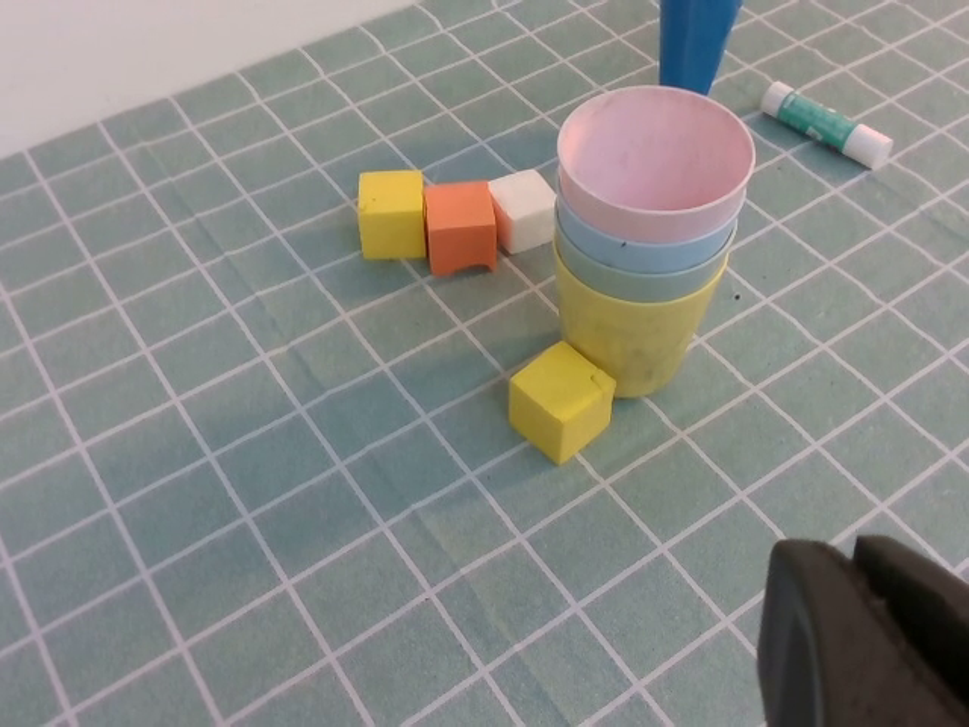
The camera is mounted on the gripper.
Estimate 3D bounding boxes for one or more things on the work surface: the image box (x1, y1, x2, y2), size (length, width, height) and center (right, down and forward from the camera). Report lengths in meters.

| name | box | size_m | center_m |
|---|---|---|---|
| yellow cup | [554, 250, 728, 398] | [0.074, 0.027, 0.083] | [0.067, -0.006, 0.437] |
| yellow cube | [509, 342, 616, 465] | [0.038, 0.038, 0.039] | [0.036, 0.023, 0.441] |
| orange cube | [425, 182, 498, 276] | [0.038, 0.037, 0.038] | [-0.013, -0.074, 0.524] |
| yellow cube | [357, 171, 427, 261] | [0.036, 0.035, 0.038] | [-0.052, -0.082, 0.532] |

